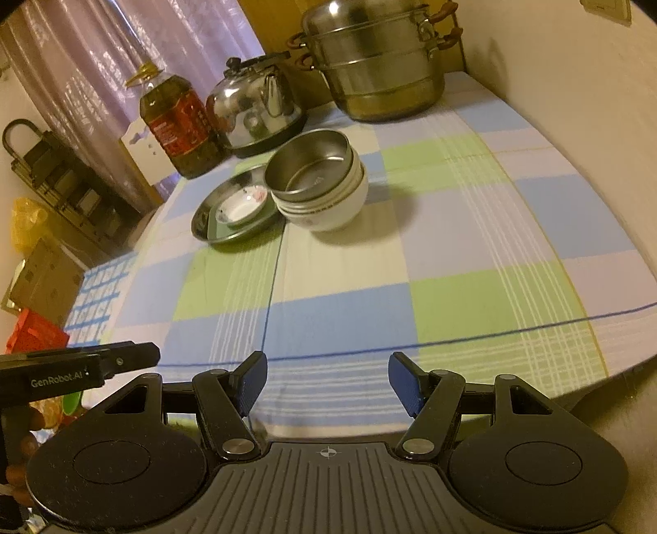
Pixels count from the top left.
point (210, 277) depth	0.450 meters
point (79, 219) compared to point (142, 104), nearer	point (142, 104)
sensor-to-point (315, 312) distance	0.337 meters
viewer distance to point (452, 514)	0.037 meters
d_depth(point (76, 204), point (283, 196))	1.338 meters
